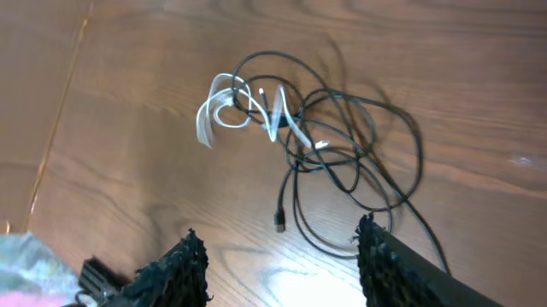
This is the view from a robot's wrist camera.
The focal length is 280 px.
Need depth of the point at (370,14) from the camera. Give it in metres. Around 0.423 metres.
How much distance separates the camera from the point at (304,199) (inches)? Around 17.1 inches.
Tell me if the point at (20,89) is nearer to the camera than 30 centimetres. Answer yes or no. No.
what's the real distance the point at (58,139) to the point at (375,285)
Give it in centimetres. Around 101.0 centimetres.
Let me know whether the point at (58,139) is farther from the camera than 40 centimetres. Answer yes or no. Yes.
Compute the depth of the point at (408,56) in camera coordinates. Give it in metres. Around 0.389 metres.
